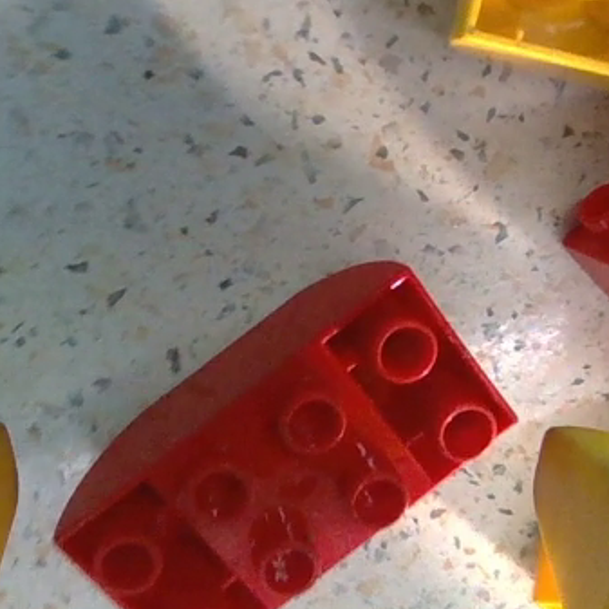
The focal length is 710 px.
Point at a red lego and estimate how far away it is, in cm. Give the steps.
Location: (297, 445)
Edges: (107, 590), (450, 328)
Apparent span = √((450 − 107)² + (590 − 328)²) = 432 px
Physical span ≈ 5.7 cm
Distance = focal length × physical span ÷ apparent span = 710 × 5.7 ÷ 432 = 9.4 cm
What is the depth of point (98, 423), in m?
0.116
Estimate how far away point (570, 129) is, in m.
0.119
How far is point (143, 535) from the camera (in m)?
0.093
